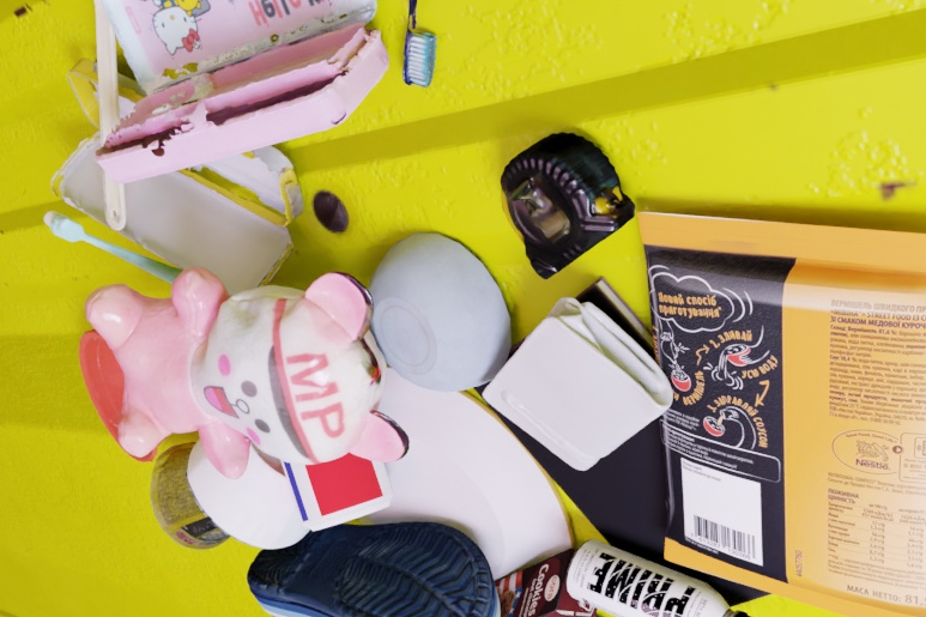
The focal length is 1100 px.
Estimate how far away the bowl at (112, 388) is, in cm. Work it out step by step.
Endpoints: (85, 332), (138, 461)
Physical size ≈ 12.7 cm
Apparent size = √((138 − 85)² + (461 − 332)²) = 139 px
Depth = focal length × physical size / apparent size = 1100 × 12.7 / 139 = 100.5 cm
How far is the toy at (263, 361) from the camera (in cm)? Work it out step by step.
Endpoints: (87, 388), (379, 355)
Physical size ≈ 19.3 cm
Apparent size = √((379 − 87)² + (388 − 355)²) = 294 px
Depth = focal length × physical size / apparent size = 1100 × 19.3 / 294 = 72.2 cm
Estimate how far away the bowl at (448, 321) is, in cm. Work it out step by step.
Endpoints: (437, 233), (438, 391)
Physical size ≈ 10.0 cm
Apparent size = √((438 − 437)² + (391 − 233)²) = 158 px
Depth = focal length × physical size / apparent size = 1100 × 10.0 / 158 = 69.6 cm
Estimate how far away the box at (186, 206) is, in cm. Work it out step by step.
Endpoints: (72, 89), (302, 197)
Physical size ≈ 17.8 cm
Apparent size = √((302 − 72)² + (197 − 89)²) = 254 px
Depth = focal length × physical size / apparent size = 1100 × 17.8 / 254 = 77.1 cm
